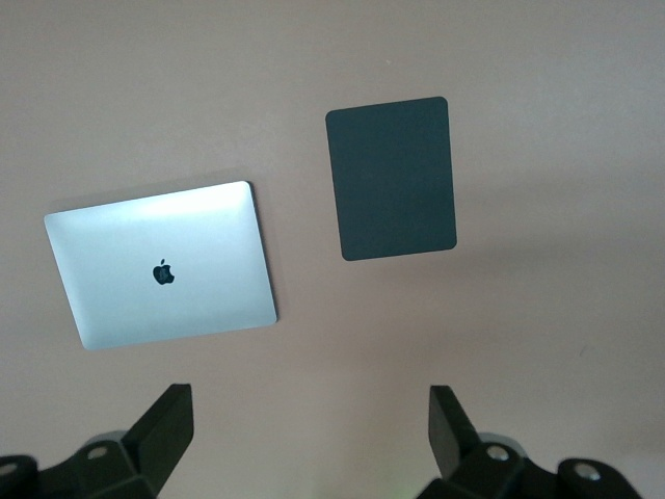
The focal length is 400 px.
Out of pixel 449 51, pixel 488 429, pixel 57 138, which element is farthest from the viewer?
pixel 488 429

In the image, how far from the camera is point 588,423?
2.071ft

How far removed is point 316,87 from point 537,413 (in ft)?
1.944

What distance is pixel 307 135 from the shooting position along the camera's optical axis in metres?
0.551

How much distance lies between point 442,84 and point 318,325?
0.381 metres

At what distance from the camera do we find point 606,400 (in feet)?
2.042

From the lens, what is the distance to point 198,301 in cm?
59.4

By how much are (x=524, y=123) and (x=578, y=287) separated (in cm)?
25.1

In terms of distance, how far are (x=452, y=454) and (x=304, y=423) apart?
56.9cm

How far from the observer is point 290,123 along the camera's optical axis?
54.8 centimetres

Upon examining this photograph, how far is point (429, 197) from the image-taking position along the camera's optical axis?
0.563 metres

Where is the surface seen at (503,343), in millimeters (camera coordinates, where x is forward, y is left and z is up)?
(607, -254, -136)

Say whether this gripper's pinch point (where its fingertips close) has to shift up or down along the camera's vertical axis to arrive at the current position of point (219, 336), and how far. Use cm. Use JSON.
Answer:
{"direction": "down", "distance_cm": 6.4}

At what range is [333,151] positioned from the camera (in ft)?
1.816

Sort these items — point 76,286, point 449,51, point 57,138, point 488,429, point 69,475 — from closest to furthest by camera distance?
point 69,475 < point 449,51 < point 57,138 < point 76,286 < point 488,429

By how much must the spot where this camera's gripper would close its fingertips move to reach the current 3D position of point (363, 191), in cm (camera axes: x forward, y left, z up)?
(39.9, -4.8, 14.9)

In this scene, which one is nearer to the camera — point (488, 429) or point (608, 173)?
point (608, 173)

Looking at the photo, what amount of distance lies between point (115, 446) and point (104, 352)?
1.987ft

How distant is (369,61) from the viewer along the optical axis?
530mm

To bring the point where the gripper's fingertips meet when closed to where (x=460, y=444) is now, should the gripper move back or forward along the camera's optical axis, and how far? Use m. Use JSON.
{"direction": "back", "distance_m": 0.050}

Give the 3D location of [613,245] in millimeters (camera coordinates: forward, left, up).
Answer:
(573, -399, 12)

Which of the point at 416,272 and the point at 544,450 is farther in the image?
the point at 544,450

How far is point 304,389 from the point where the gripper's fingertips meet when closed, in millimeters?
491

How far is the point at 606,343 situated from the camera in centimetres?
60.3

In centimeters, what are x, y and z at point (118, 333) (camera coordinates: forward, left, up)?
(60.9, 33.0, -12.1)

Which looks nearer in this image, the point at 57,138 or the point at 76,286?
the point at 57,138

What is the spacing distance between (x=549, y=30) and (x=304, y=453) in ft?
2.332
